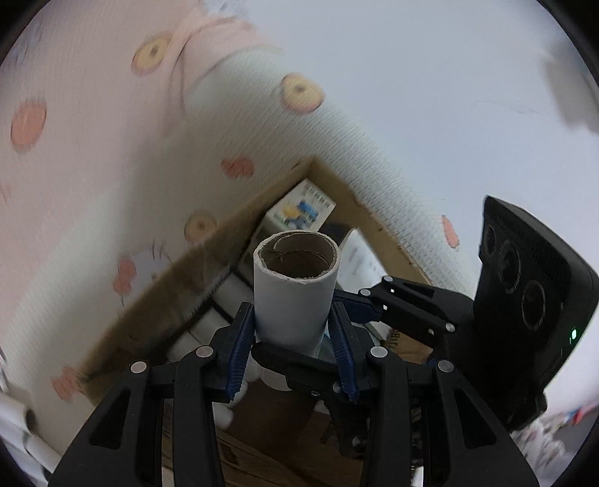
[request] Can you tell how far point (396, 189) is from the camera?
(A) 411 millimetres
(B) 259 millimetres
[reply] B
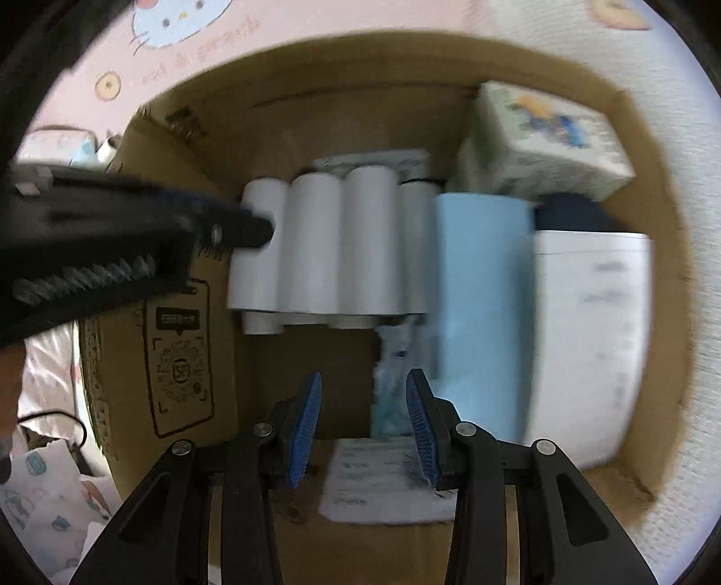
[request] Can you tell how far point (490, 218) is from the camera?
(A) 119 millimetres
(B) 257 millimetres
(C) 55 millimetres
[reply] A
